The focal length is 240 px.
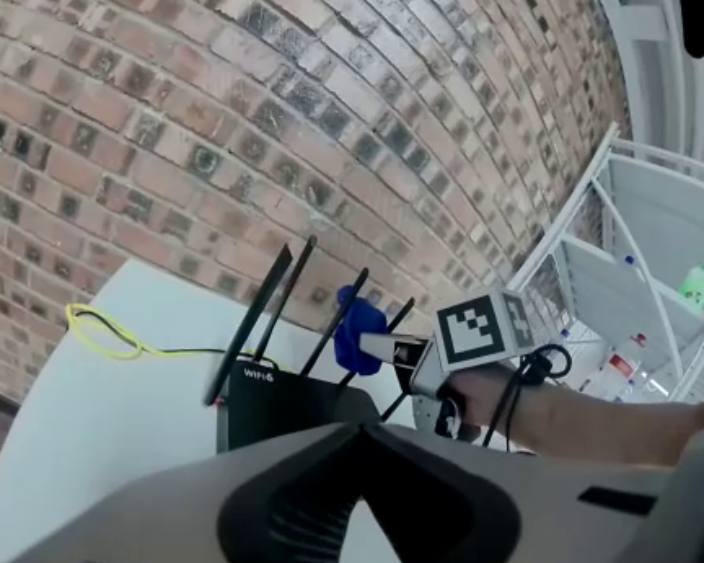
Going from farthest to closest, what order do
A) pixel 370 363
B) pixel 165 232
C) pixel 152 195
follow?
pixel 165 232 > pixel 152 195 > pixel 370 363

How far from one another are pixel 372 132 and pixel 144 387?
53.7 cm

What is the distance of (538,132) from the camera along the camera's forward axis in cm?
56.4

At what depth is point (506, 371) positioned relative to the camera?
202 millimetres

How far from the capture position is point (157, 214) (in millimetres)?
365

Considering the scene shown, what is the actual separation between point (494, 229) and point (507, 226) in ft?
0.206

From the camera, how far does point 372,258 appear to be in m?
0.567

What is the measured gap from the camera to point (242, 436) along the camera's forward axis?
0.209 m

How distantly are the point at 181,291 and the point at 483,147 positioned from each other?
74.1cm

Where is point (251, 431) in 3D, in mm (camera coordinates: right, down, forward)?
(-106, 156, 221)

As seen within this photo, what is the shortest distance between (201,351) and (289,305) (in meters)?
0.246

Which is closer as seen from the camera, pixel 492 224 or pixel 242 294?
pixel 242 294

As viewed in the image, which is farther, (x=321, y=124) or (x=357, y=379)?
(x=357, y=379)

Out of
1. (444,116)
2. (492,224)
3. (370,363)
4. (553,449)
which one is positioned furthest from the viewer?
(492,224)

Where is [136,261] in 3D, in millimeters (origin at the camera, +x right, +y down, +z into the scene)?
(-402, -41, 374)

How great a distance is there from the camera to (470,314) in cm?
20.3

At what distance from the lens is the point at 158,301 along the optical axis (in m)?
0.342

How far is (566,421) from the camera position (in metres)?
0.150

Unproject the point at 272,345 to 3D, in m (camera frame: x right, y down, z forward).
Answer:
(-0.153, 0.122, 0.451)

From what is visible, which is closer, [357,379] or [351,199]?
[351,199]

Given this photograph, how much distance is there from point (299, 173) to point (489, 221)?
0.540m

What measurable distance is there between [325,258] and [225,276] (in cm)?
20.8

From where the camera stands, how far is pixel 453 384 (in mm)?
216
